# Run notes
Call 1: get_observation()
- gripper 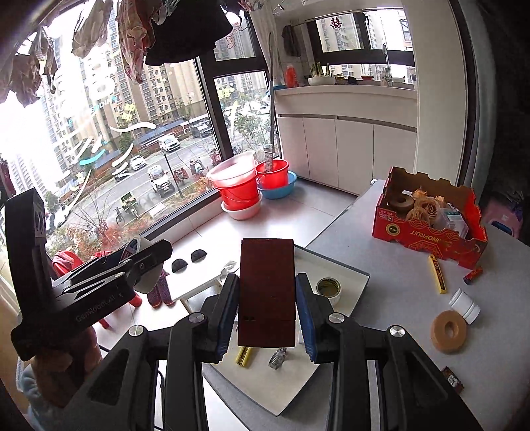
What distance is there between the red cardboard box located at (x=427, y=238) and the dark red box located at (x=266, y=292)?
41.2cm
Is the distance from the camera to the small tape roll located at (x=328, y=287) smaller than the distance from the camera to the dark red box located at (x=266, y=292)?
No
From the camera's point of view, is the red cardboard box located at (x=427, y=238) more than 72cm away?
No
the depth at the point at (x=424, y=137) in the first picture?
69.3cm
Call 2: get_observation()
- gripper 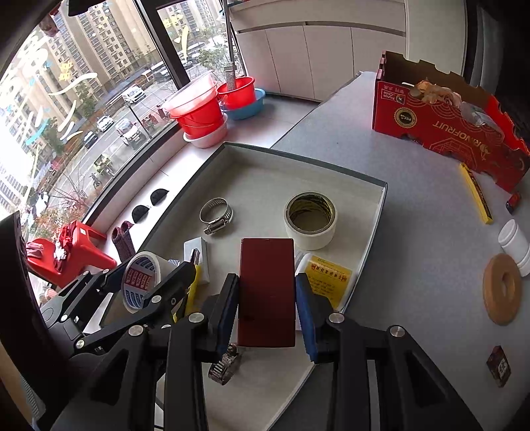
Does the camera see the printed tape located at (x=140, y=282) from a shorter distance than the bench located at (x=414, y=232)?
Yes
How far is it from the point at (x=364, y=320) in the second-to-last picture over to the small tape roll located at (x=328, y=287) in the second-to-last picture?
9.3cm
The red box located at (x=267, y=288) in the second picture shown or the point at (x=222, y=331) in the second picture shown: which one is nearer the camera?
The point at (x=222, y=331) in the second picture shown
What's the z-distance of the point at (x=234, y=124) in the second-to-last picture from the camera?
151.4cm
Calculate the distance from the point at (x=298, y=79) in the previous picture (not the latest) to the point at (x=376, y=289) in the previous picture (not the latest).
177.6cm
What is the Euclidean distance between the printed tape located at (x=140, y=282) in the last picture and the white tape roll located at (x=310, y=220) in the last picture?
16.9cm
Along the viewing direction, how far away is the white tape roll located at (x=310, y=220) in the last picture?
19.8cm
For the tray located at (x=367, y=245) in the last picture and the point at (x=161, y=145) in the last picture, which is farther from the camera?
The point at (x=161, y=145) in the last picture
